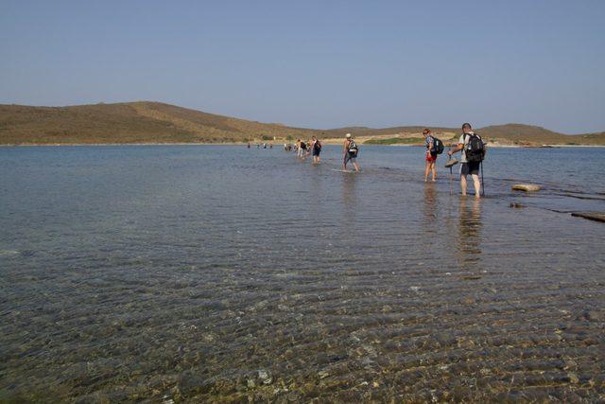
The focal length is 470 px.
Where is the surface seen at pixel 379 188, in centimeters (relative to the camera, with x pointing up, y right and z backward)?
(63, 365, -2228)

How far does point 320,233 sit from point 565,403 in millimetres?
7413

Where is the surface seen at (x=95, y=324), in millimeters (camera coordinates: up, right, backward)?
(-1509, -2548, -5773)

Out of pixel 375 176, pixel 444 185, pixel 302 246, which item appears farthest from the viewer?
pixel 375 176

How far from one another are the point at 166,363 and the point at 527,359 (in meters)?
3.74

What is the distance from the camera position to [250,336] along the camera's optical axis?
545 centimetres

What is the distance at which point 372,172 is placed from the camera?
111ft

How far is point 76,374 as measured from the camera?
4641 mm

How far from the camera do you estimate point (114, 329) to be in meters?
5.64

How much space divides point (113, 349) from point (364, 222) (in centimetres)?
851

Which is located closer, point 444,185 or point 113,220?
point 113,220

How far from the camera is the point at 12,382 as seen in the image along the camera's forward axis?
176 inches

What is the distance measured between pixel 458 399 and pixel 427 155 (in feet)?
73.4

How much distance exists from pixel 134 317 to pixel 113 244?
453 cm

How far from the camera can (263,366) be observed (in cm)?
479

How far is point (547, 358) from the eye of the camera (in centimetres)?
492

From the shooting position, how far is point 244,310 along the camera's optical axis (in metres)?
6.19

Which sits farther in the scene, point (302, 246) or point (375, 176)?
point (375, 176)

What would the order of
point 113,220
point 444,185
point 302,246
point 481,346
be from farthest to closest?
point 444,185
point 113,220
point 302,246
point 481,346

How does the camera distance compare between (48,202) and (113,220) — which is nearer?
(113,220)

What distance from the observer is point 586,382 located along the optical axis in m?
4.46

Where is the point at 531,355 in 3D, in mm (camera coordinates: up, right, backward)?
(-1622, 2428, -4980)

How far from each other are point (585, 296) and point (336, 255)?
4135 mm
